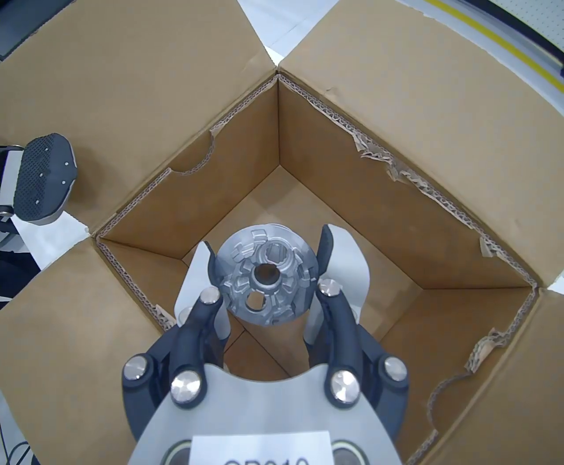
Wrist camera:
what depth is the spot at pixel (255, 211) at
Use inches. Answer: 13.2
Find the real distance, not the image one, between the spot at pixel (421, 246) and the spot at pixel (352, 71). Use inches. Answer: 7.6
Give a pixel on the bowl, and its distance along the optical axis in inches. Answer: bowl not visible
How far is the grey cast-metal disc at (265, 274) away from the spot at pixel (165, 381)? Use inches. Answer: 2.3
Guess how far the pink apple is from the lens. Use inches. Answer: no pink apple in view
